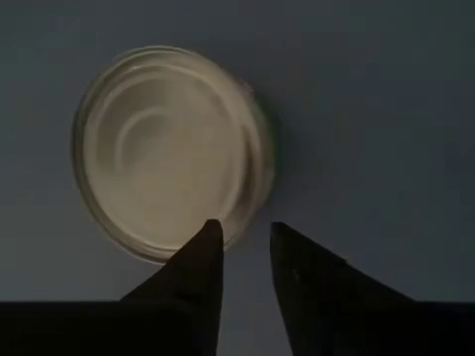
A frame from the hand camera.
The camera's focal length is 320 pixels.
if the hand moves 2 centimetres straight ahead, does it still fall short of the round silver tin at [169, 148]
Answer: Yes
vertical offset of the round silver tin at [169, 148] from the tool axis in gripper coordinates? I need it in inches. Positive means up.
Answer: 0.9
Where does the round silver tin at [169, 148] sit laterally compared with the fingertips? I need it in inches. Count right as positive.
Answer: -1.3
